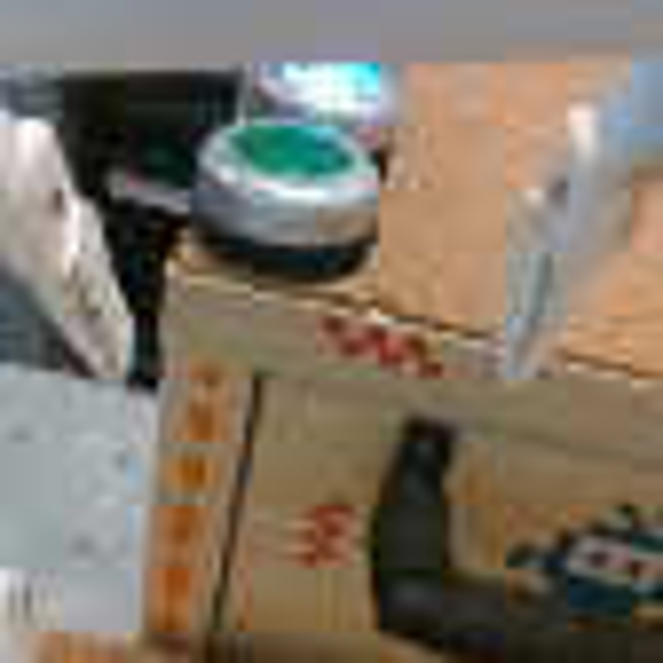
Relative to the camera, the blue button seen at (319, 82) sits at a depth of 36 centimetres.
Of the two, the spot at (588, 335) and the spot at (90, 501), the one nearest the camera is the spot at (588, 335).
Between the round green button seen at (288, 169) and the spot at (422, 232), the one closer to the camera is the round green button seen at (288, 169).
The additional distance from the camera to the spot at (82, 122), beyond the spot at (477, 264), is 122 centimetres.
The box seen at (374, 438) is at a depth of 34 centimetres.
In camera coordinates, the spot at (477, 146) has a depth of 45 centimetres.
